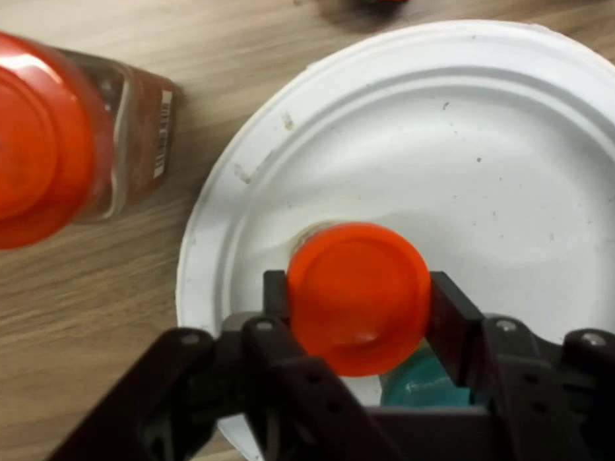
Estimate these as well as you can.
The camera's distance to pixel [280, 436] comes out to 0.099 m.
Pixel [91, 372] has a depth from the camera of 0.217 m.
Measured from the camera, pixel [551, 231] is 0.219 m away.
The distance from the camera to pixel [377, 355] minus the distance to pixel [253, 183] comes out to -0.033 m.
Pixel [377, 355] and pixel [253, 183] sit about 0.081 m from each other.
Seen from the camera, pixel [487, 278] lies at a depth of 0.223 m.
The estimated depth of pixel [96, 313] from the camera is 0.211 m.
